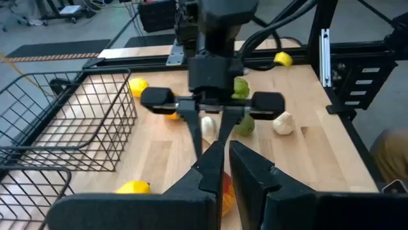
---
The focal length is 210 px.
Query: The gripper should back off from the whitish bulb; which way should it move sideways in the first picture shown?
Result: Left.
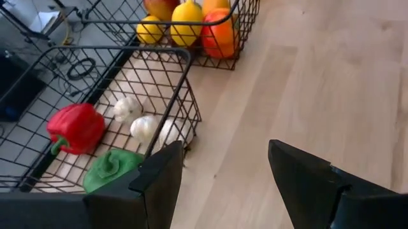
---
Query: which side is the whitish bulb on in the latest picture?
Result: Left.
